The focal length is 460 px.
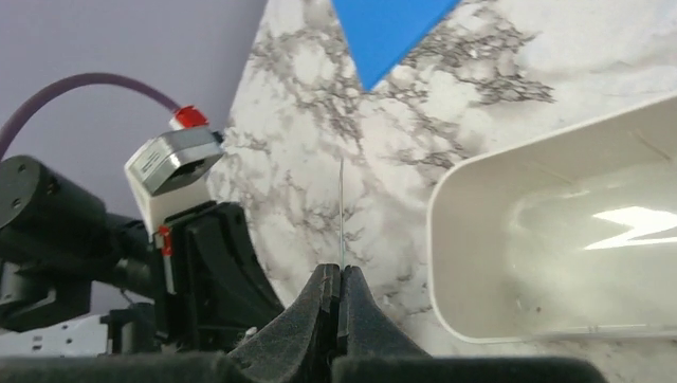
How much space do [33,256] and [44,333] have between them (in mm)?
247

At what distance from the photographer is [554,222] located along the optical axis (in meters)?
0.293

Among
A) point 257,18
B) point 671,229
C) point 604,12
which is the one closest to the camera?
point 671,229

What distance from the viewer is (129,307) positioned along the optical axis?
0.551m

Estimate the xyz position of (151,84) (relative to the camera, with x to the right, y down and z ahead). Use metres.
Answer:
(-0.293, -0.168, 0.744)

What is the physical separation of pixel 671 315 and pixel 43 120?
2.544ft

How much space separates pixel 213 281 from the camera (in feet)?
1.018

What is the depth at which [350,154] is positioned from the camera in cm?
48.6

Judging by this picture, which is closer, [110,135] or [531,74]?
[531,74]

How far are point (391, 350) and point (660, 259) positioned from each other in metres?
0.234

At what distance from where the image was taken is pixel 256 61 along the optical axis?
72.8 cm

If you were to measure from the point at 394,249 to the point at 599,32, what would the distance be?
8.88 inches

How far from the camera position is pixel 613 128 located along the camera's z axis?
0.700ft

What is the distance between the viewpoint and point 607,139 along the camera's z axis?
0.738 feet

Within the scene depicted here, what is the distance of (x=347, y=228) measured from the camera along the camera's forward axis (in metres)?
0.464

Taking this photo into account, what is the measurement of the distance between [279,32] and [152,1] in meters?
0.199

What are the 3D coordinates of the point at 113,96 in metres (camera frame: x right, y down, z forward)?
(-0.343, -0.144, 0.722)

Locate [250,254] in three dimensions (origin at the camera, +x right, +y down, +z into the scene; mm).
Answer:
(-63, 46, 332)

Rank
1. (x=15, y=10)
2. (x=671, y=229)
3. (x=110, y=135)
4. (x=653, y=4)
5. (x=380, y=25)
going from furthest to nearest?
(x=110, y=135)
(x=15, y=10)
(x=380, y=25)
(x=653, y=4)
(x=671, y=229)

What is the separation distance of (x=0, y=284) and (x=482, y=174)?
358mm

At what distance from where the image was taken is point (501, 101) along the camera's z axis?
1.144ft

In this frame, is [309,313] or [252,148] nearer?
[309,313]

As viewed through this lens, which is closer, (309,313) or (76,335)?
(309,313)
